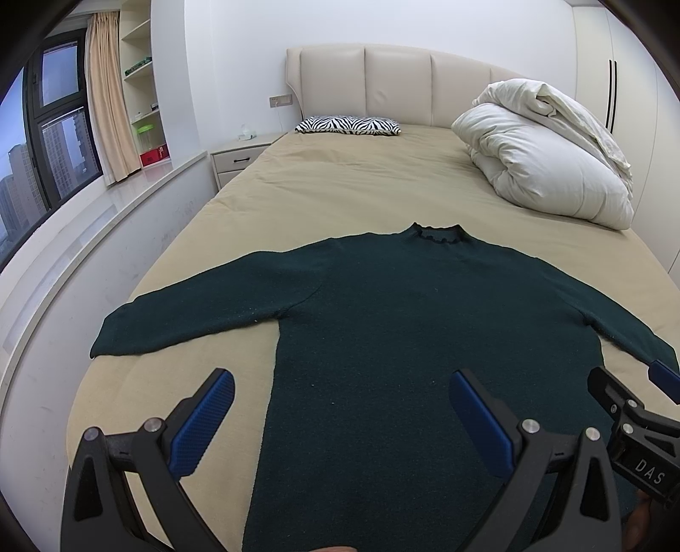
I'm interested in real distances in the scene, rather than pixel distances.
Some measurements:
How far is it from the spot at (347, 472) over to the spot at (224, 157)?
75.4 inches
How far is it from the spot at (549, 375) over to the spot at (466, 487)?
7.1 inches
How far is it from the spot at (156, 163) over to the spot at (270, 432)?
94.5 inches
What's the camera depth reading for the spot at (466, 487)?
6.6 inches
